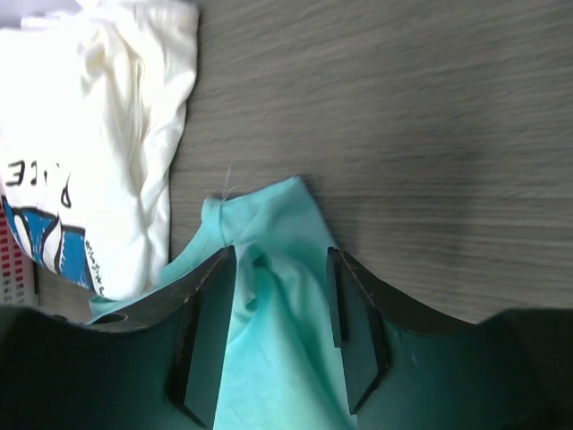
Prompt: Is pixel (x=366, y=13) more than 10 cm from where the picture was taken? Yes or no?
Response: Yes

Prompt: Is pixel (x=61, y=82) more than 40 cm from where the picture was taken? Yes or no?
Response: No

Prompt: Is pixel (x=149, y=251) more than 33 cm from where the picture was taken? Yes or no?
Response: No

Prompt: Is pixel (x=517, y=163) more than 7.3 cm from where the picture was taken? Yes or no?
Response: Yes

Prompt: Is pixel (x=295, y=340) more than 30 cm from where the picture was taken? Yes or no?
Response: No

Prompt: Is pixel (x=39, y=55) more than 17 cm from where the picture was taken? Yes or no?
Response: Yes

